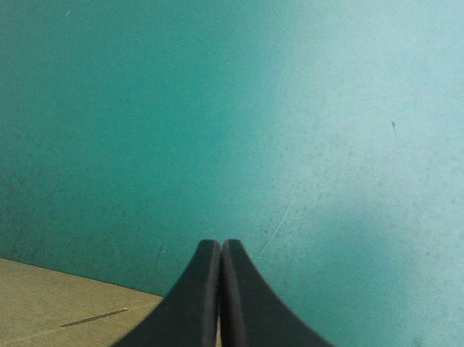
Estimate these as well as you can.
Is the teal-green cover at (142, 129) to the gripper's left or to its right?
left
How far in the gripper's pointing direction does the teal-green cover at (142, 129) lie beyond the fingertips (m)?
0.221 metres
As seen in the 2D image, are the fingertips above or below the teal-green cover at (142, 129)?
below
